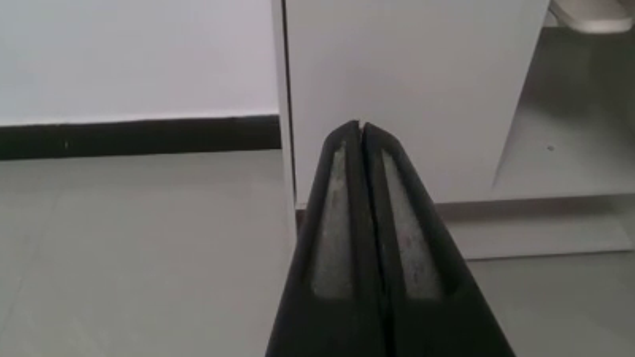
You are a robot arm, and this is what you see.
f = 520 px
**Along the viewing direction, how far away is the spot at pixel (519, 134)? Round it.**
83cm

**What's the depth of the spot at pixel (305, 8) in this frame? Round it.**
52cm

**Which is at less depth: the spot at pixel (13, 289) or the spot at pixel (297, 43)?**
the spot at pixel (297, 43)

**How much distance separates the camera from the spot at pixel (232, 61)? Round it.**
91cm

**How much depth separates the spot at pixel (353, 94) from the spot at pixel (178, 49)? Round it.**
29cm

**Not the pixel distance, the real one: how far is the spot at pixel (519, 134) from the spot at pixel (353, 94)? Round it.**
37cm

